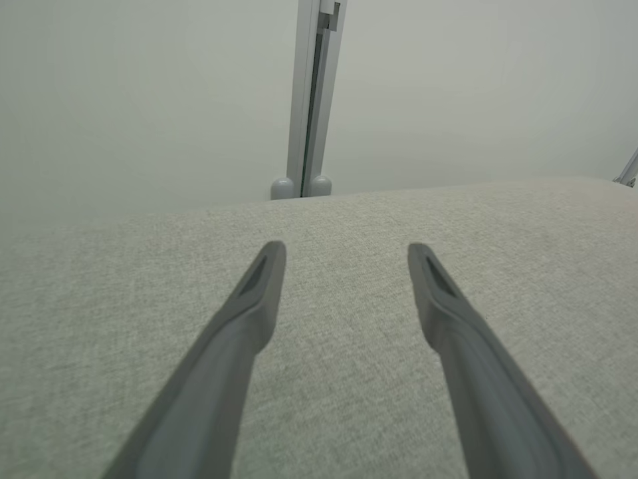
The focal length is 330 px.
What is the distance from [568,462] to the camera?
0.046 meters

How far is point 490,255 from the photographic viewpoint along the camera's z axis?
21.0 centimetres

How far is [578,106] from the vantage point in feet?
2.272

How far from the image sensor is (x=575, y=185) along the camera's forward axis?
1.235ft

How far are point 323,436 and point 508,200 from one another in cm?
28.8

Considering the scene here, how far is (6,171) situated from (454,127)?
694mm

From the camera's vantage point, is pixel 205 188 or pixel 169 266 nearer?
pixel 169 266

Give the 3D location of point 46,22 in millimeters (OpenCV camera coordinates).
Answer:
(-286, -227, 351)

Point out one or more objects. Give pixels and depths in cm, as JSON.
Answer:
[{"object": "pale wall", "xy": [98, 99], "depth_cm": 40.9}, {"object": "grey upright post", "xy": [308, 99], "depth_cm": 49.8}]

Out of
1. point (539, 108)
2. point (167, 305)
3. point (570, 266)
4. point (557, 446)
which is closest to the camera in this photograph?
point (557, 446)

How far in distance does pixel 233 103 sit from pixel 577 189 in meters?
0.465

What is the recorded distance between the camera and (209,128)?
47.1 cm

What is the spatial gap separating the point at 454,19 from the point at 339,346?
0.568 meters

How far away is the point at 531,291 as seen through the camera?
181 mm

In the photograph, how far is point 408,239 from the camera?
22.2cm

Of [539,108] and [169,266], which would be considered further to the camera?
[539,108]

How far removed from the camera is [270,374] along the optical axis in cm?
13.1

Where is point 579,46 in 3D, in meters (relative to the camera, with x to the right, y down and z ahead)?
(0.540, -0.402, 0.590)
